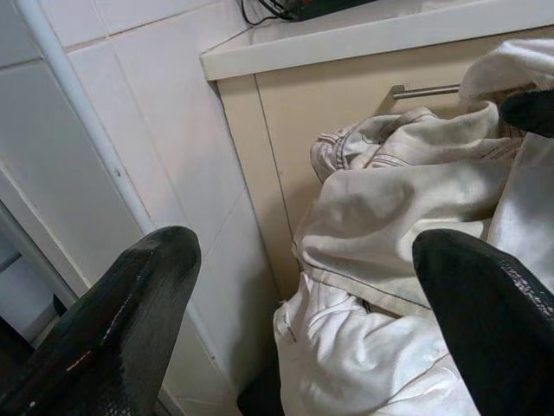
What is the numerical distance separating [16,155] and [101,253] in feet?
0.411

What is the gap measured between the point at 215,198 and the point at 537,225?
36.5 cm

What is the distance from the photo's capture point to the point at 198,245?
0.106 meters

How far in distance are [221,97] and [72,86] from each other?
9.57 inches

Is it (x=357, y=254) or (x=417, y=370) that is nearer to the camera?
(x=417, y=370)

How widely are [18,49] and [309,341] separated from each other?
30.7 centimetres

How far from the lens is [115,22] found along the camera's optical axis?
1.007 ft

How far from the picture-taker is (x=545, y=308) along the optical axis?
6.1 centimetres

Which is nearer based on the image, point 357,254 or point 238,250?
point 357,254

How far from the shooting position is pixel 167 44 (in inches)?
14.93

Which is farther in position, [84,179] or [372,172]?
[84,179]

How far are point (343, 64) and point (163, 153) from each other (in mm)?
242

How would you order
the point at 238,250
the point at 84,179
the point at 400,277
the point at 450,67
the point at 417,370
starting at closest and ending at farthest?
1. the point at 417,370
2. the point at 400,277
3. the point at 84,179
4. the point at 450,67
5. the point at 238,250

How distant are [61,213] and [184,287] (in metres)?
0.323

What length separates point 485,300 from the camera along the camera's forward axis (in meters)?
0.071

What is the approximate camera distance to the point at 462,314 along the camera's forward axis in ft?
0.256

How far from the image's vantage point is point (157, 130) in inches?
14.27

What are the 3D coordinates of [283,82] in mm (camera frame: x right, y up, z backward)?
(6, 171, -453)

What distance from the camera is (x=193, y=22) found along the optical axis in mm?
429

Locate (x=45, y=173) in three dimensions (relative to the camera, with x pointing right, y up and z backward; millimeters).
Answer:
(-220, 37, -320)

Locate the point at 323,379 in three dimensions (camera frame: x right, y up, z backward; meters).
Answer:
(0.029, -0.110, -0.227)

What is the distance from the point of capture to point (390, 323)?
0.782ft

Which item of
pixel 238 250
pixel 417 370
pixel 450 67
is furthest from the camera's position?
pixel 238 250
